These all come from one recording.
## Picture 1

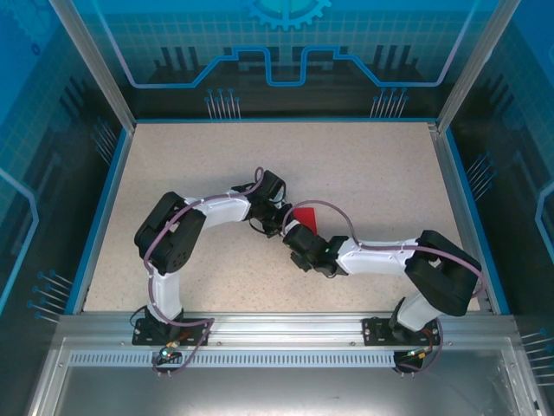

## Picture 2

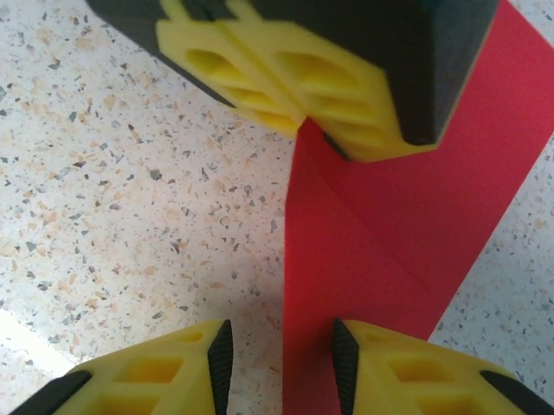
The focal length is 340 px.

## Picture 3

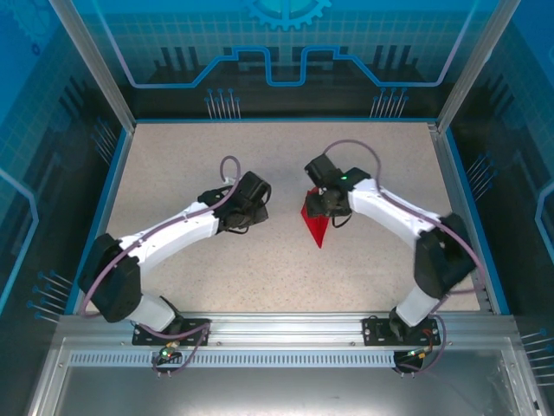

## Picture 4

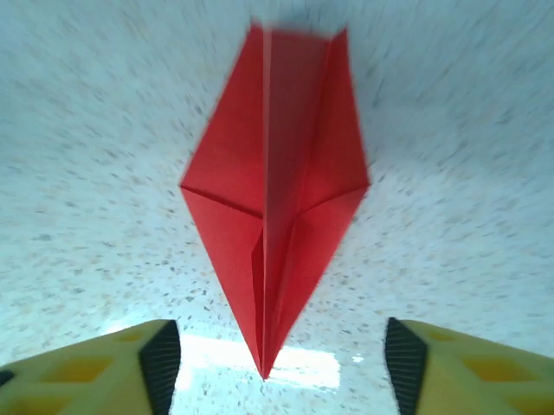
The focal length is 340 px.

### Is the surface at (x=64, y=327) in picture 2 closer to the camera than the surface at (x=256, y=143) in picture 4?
Yes

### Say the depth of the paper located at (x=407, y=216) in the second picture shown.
11.8 centimeters

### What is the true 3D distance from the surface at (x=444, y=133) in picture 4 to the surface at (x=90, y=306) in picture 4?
24.0 centimeters

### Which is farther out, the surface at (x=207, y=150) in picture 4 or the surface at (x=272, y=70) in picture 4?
The surface at (x=207, y=150) in picture 4

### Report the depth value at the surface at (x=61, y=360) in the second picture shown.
9.9 centimeters

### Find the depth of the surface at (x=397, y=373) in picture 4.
8.6 centimeters

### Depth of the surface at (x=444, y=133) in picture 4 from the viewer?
19.5 centimeters

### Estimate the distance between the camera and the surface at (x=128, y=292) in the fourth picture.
21.0 centimeters

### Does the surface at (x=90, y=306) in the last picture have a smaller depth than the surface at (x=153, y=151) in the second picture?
No

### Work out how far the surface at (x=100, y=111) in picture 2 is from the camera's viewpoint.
10.7 centimeters

